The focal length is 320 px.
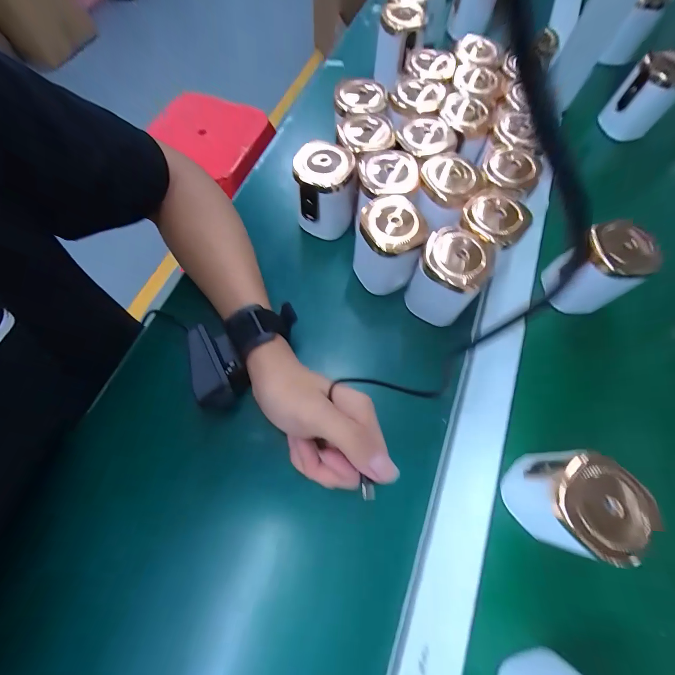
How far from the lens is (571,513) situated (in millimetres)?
194

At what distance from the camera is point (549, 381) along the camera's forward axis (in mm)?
470

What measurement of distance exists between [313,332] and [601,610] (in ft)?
1.580

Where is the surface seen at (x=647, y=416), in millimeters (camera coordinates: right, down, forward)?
(387, 99, 394)

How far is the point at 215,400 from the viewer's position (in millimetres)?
246

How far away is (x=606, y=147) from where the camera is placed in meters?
0.468

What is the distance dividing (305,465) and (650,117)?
1.959 ft

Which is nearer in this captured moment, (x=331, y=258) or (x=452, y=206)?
(x=452, y=206)

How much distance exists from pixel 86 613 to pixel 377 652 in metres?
0.277

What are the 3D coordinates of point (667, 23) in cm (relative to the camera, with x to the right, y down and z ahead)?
(66.8, -63.6, 64.1)

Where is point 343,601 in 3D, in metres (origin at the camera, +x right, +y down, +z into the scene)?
(0.007, 0.282, 0.337)

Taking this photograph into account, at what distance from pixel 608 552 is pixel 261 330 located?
259mm

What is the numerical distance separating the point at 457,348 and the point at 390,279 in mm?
99

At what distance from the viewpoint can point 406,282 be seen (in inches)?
12.27

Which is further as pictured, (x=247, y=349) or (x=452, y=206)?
(x=452, y=206)

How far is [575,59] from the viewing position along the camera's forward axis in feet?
1.337

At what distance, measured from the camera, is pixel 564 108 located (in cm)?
45.0

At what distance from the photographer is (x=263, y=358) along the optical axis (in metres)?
0.235

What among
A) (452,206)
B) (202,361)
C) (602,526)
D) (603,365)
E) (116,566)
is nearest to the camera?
(602,526)

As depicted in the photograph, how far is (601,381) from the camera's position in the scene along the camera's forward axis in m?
0.437

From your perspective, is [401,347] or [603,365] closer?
[401,347]

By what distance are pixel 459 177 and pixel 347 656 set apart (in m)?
0.473

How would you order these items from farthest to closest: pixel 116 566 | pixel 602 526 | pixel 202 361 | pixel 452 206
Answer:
1. pixel 116 566
2. pixel 452 206
3. pixel 202 361
4. pixel 602 526
